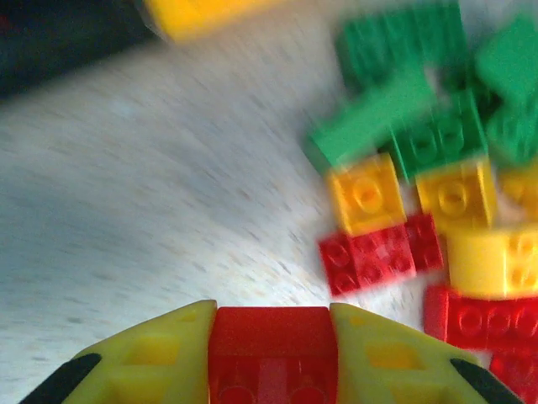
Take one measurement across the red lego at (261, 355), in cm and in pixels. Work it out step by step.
Actual size ≈ 2.9 cm
Edges: (208, 355), (336, 355)
Size in the image = 336 - 208 = 128 px
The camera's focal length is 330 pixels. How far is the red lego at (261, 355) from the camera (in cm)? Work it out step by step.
Depth = focal length × actual size / size in the image = 330 × 2.9 / 128 = 7.5 cm
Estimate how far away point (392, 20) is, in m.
0.167
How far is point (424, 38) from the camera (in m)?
0.169
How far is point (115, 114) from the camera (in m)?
0.177
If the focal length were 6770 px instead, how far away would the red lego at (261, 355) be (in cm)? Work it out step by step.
Depth = focal length × actual size / size in the image = 6770 × 2.9 / 128 = 153.4 cm
